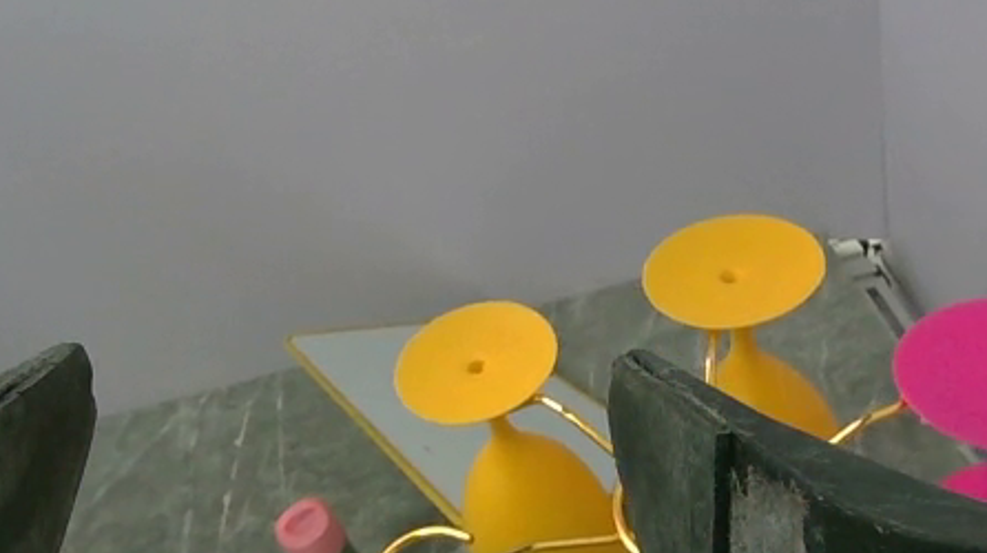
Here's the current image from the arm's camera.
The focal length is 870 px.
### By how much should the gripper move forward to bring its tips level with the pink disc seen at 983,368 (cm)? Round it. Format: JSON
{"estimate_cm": 8}

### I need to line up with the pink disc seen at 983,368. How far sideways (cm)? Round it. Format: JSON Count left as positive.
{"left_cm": -21}

